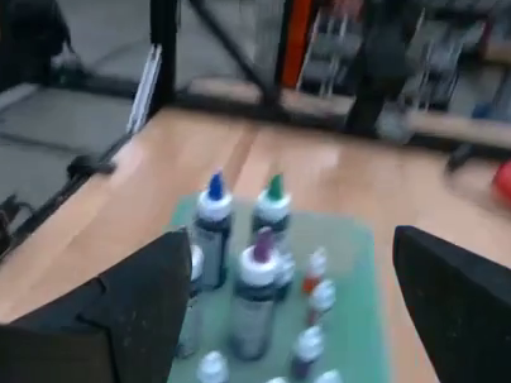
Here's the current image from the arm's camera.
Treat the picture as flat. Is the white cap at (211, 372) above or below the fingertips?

Below

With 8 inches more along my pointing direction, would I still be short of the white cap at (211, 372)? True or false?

False

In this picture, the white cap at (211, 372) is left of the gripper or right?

Left

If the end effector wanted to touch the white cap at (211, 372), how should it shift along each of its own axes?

Left 1.6 inches, down 6.6 inches and forward 4.5 inches

